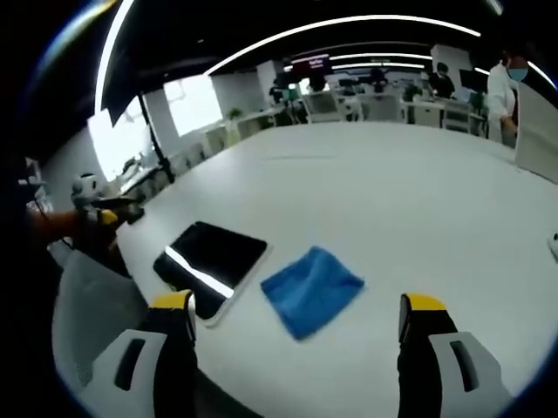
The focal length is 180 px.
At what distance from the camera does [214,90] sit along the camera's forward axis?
4.235 m

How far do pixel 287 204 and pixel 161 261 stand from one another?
0.963ft

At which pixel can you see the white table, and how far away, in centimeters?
(418, 200), 28.7 centimeters

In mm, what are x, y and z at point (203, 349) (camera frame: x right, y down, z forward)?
(-101, 167, 160)

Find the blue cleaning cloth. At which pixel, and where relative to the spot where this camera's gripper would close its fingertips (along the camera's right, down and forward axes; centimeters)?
[311, 290], offset (1.7, 3.2, 6.4)

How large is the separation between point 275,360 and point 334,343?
6.3 centimetres

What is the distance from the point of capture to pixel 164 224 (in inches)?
17.62

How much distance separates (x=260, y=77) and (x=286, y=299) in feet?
22.112

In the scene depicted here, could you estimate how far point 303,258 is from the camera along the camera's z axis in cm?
24.2

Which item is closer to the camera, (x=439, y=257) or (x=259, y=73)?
(x=439, y=257)

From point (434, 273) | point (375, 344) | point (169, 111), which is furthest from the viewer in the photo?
point (169, 111)

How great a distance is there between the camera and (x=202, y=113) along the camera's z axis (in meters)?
4.158

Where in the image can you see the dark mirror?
[210, 259]

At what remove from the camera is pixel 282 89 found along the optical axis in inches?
143.34

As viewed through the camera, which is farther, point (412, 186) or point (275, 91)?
point (275, 91)

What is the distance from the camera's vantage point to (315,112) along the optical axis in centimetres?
206.5

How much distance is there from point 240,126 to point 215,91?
2054 millimetres

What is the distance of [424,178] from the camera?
1.121 feet

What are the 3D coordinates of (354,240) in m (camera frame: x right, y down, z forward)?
(0.099, 0.042, 0.256)

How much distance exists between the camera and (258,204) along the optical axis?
0.404m
